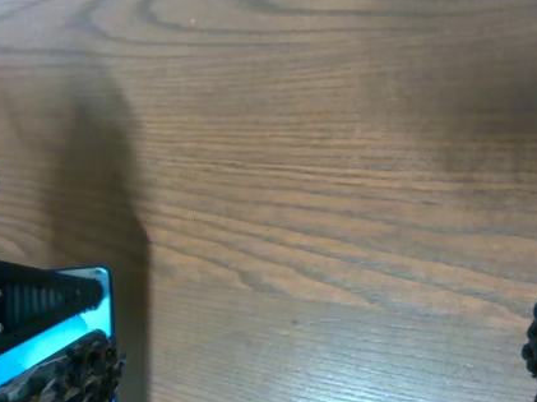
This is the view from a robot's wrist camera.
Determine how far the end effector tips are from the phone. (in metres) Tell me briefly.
roughly 0.287 m

